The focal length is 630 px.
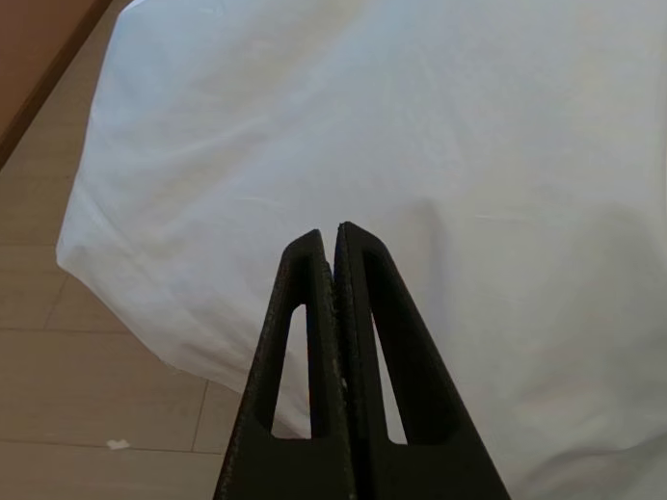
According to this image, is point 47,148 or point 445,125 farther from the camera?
point 47,148

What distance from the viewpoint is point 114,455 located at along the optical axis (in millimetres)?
813

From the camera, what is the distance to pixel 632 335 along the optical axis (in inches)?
11.14

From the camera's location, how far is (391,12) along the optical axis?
0.266 meters

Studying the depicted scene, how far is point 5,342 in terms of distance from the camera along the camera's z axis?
37.47 inches

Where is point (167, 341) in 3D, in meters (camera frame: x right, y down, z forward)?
(-0.095, 0.052, 0.351)

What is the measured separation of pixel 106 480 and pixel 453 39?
0.743m

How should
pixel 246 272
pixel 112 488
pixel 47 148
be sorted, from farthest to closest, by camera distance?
pixel 47 148
pixel 112 488
pixel 246 272

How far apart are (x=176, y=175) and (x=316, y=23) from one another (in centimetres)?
10.6

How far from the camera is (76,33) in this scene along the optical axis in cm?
163.5

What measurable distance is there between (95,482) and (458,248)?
700mm

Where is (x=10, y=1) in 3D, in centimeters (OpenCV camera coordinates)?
(-71.2, -54.8, 134.3)

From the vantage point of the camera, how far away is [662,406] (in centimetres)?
30.5

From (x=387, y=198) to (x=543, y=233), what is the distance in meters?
0.065

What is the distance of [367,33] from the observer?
0.270 m

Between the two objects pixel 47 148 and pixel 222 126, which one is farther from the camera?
pixel 47 148

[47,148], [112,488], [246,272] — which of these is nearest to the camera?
[246,272]

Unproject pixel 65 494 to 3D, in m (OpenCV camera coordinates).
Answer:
(-0.350, 0.319, 0.778)

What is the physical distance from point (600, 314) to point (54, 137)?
1.288 metres

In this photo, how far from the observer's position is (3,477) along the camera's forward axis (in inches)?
31.45

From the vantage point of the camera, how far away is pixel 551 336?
11.20 inches

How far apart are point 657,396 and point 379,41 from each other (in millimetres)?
205

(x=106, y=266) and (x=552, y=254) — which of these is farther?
(x=106, y=266)
